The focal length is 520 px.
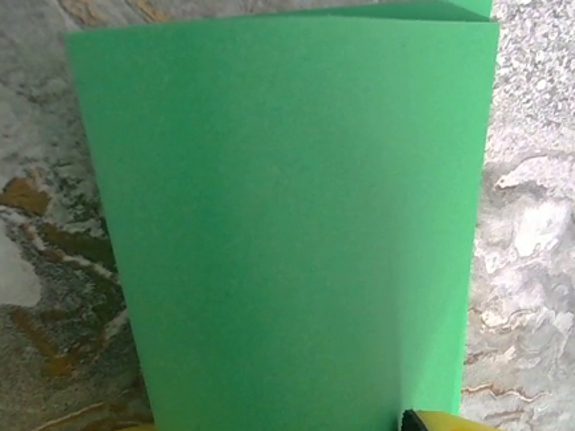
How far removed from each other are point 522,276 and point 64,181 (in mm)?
119

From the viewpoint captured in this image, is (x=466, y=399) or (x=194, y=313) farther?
(x=466, y=399)

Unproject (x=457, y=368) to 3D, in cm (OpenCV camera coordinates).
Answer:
(4.4, 3.9, 13.2)

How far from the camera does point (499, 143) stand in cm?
11.8

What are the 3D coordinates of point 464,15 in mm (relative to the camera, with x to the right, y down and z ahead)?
(33, -38, 100)

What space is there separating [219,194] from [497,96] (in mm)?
77

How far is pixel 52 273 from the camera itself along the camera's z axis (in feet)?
0.228

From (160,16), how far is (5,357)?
5.0 centimetres

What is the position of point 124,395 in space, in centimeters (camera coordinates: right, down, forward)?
(-2.6, 2.9, 8.1)

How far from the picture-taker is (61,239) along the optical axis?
0.227 feet

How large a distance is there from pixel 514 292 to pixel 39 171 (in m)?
0.121

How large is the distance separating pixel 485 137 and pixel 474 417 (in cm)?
8.3

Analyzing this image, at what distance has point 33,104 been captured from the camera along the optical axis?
63 millimetres

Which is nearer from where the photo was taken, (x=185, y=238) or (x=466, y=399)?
(x=185, y=238)

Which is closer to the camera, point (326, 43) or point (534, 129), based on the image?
point (326, 43)

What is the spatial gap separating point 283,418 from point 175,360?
0.018m

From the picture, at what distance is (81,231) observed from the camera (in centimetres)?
7.0

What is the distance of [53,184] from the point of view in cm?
6.7

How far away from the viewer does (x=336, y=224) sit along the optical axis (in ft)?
0.251

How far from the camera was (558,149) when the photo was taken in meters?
0.132

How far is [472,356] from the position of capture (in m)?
0.136
